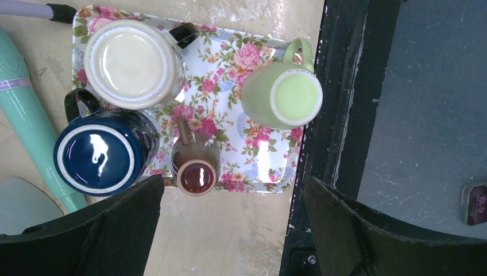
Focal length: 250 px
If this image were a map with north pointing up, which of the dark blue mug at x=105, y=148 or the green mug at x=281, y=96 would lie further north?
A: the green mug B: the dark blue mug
A

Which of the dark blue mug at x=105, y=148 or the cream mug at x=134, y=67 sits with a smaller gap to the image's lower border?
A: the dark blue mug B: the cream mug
A

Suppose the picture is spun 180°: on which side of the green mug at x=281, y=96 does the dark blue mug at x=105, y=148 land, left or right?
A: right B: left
A

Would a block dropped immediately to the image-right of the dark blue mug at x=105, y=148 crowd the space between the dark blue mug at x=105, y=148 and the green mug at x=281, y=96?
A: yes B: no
A

